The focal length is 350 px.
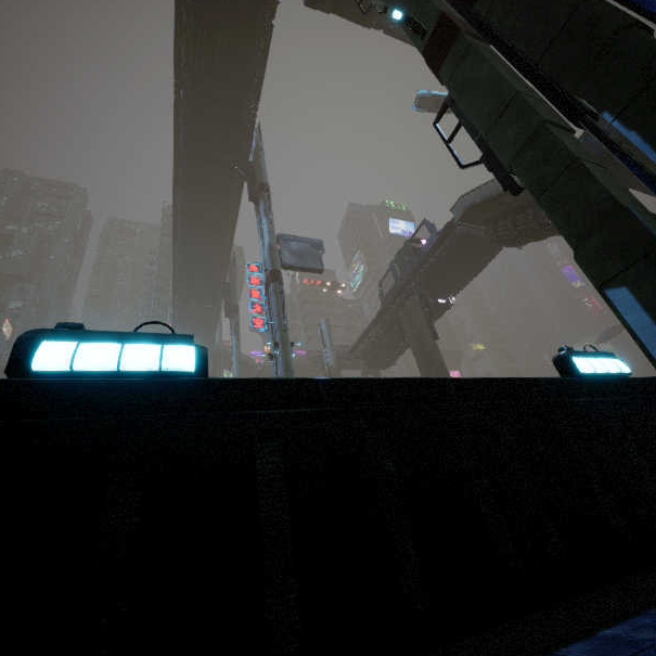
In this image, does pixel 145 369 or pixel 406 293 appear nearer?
pixel 145 369

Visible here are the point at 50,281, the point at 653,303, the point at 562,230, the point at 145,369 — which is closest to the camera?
the point at 145,369

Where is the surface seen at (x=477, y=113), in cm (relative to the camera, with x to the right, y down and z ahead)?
(284, -405, 666)

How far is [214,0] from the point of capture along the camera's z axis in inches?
824

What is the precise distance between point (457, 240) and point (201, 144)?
21.1m

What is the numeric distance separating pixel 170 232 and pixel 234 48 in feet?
188

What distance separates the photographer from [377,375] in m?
41.9

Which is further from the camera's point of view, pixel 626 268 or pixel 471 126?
pixel 471 126

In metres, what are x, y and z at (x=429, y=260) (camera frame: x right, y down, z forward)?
(7.77, -5.06, 26.53)

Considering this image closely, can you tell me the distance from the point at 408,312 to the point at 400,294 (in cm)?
393

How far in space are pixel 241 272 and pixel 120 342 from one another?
79.6 meters

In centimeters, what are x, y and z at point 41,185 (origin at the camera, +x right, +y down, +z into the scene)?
(-5905, -2917, 7168)

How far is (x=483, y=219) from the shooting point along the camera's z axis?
22.7 meters

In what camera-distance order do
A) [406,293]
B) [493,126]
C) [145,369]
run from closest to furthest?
[145,369], [493,126], [406,293]

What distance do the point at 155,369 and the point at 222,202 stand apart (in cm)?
3292

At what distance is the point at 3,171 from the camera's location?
2699 inches

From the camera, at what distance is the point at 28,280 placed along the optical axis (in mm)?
59613

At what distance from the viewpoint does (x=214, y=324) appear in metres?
48.3

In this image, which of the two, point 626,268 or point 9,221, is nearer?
point 626,268

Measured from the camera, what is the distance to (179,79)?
2444cm

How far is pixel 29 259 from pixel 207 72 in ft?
189

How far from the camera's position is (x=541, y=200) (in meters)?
5.40

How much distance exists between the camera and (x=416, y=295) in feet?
87.7
